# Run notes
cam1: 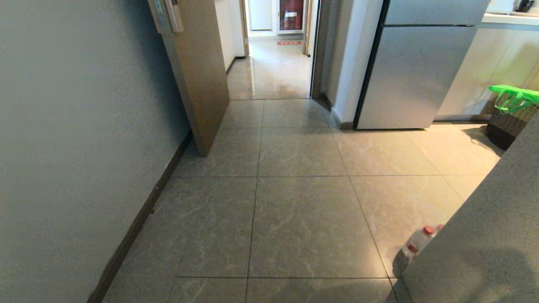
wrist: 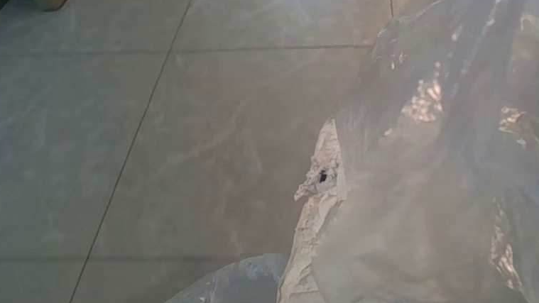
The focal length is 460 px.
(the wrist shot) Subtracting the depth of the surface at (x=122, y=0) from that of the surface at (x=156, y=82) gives -29 cm.
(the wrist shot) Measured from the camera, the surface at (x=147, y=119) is 113 cm away.
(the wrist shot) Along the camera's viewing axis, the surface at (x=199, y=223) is 91 cm out.
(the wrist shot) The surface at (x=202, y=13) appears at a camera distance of 139 cm.
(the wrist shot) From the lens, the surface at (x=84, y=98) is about 121 cm away.
